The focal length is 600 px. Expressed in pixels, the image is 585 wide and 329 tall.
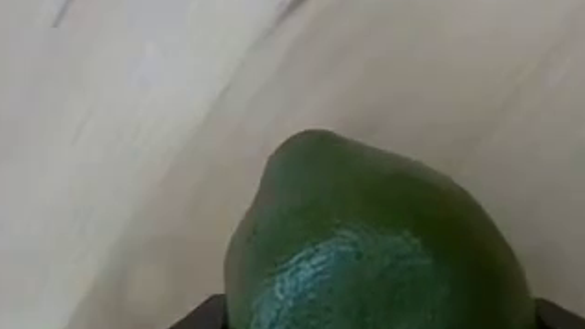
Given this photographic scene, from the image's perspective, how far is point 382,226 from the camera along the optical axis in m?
0.080

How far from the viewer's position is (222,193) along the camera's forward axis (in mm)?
125

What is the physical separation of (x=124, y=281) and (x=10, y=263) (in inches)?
1.02

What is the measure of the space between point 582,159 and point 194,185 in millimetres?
78

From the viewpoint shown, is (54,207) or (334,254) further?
(54,207)

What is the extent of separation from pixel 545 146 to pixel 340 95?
0.136 feet

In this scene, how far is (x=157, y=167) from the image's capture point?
12.5 cm

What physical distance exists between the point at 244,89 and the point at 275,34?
12 mm

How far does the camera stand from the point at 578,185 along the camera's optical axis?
117mm

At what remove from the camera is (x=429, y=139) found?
0.118 m

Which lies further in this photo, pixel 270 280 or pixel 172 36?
pixel 172 36

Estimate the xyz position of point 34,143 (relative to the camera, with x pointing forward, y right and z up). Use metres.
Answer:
(0.126, -0.054, 0.004)

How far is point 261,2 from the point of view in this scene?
0.382 ft

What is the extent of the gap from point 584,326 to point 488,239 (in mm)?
21

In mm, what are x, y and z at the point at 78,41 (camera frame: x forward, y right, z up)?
(121, -42, 24)

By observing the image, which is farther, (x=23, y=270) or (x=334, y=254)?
(x=23, y=270)

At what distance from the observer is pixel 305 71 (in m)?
0.118

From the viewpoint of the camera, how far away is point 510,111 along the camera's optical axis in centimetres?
11.6

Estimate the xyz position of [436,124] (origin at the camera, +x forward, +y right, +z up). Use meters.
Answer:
(0.118, 0.028, 0.008)

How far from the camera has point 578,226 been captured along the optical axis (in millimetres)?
119
